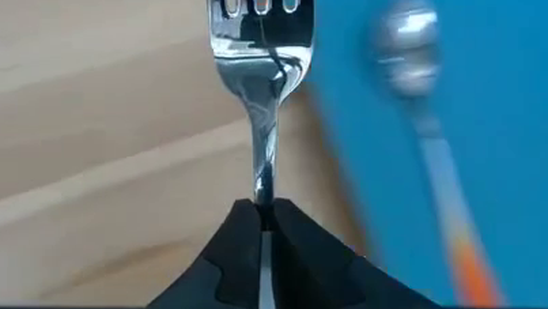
1. Need the closer of the fork at (257, 19) and the spot at (403, 115) to the camera.
fork at (257, 19)
2. Which is nearer to us in this shot, the spot at (291, 154) or the blue-grey tray at (514, 59)?
spot at (291, 154)
3. Say the depth of the spoon at (429, 129). I need it in cm.
25.7
4. Can you estimate how far the fork at (257, 19) is from the blue-grey tray at (514, 59) (cm)?
23.2
5. What's the camera-distance offset of the spot at (452, 27) beyond the spot at (7, 234) (cm)?
8.9
6. how far away is the spot at (40, 94) from the camera in this shot
I need it in cm.
19.0
